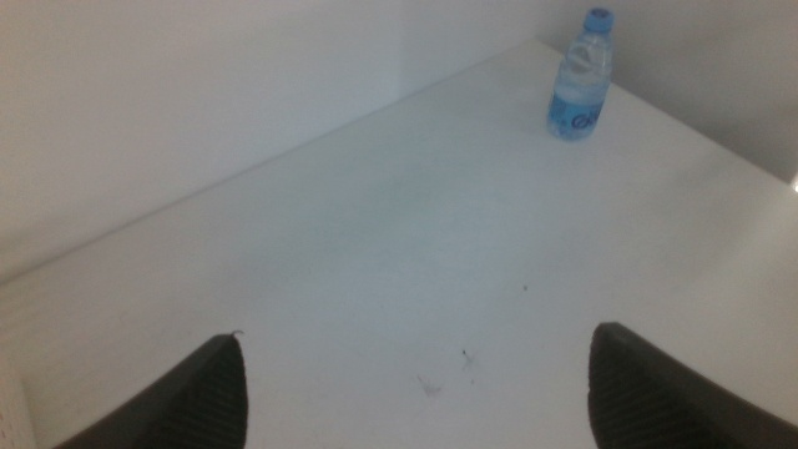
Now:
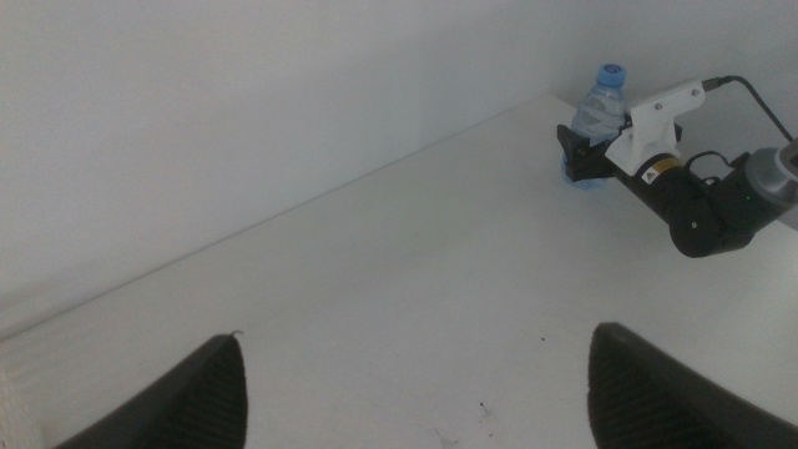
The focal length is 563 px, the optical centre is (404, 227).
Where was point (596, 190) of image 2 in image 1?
[582, 141]
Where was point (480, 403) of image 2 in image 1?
[462, 351]
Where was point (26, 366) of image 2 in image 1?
[3, 321]
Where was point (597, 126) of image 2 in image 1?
[585, 75]
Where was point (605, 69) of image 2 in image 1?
[592, 13]
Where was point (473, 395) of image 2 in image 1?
[455, 344]
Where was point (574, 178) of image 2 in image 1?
[559, 130]
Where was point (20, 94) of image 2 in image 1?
out of view
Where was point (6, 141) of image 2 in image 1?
out of view
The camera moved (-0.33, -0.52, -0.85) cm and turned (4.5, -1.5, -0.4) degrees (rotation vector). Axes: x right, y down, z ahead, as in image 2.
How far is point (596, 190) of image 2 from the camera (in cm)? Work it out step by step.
In image 1: (582, 141)
Lens distortion: small
Corrected for the turn = (582, 141) rotated by (-4.5, 1.5, 0.4) degrees = (597, 187)
Parallax in y = 187 − 190 = -3 px, too small to triangulate
Depth by eye ≈ 74.8 cm
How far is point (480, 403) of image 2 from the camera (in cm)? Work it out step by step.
In image 1: (462, 351)
Lens distortion: small
Corrected for the turn = (462, 351) rotated by (-4.5, 1.5, 0.4) degrees = (477, 399)
Parallax in y = 399 − 403 = -4 px, too small to triangulate
Depth by eye ≈ 53.5 cm
